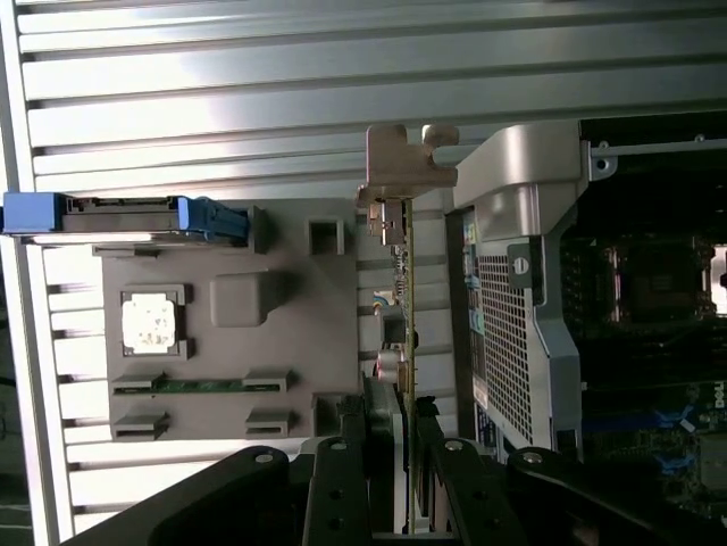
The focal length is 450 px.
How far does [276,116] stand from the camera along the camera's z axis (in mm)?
388

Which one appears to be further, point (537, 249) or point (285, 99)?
point (285, 99)

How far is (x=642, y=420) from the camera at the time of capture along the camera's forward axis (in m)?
0.380

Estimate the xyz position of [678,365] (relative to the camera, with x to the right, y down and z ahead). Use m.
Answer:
(0.270, 0.074, 0.378)

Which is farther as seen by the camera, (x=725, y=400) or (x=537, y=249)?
(x=725, y=400)

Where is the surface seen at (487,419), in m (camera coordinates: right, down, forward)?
(0.108, 0.121, 0.384)

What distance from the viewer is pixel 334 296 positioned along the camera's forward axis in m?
0.390

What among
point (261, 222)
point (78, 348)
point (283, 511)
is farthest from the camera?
point (78, 348)

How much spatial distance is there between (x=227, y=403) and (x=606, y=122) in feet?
1.143

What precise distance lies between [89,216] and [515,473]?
0.781 ft

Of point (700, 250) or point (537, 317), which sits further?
point (700, 250)

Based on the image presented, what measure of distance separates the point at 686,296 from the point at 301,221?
0.336m

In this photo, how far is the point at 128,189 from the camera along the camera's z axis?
0.390 metres

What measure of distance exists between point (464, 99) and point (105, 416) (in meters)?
0.426

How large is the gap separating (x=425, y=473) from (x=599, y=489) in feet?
0.135

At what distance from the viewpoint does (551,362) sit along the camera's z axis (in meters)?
0.228

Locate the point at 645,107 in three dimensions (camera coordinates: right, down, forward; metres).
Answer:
(0.248, -0.150, 0.387)

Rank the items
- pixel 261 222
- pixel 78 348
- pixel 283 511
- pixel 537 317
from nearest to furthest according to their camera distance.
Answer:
pixel 283 511
pixel 537 317
pixel 261 222
pixel 78 348

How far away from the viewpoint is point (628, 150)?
8.89 inches

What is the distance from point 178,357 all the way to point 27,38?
0.307 m

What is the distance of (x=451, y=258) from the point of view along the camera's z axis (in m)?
0.376

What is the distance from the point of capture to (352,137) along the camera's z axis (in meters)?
0.389

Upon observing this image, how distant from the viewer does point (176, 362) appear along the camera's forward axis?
0.388 m
